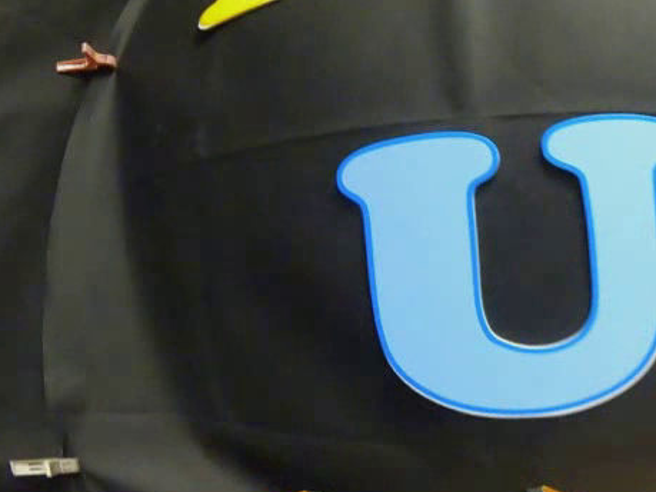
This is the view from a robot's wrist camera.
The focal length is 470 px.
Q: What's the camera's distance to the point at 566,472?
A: Estimated at 14.1 inches.
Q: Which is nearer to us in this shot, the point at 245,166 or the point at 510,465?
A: Going with the point at 510,465.
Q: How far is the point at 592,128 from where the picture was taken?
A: That's 14.0 inches.
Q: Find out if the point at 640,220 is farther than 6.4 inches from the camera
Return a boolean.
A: True
